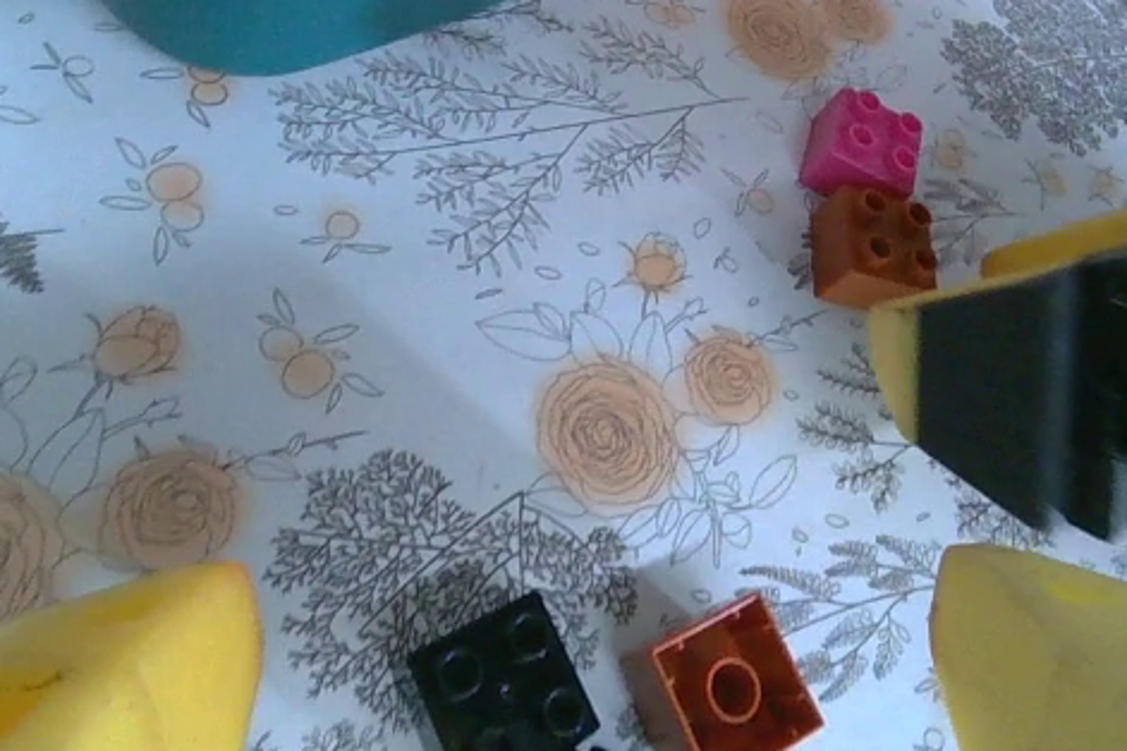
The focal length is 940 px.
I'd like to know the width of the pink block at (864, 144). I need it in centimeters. Roughly 3.4 cm.
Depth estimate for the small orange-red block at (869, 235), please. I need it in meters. Roughly 0.277 m.
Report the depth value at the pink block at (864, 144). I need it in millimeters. Roughly 299 mm.
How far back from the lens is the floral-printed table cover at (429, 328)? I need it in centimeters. Roughly 24.2 cm.
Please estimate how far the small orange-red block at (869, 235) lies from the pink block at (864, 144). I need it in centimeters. Roughly 3.7 cm.
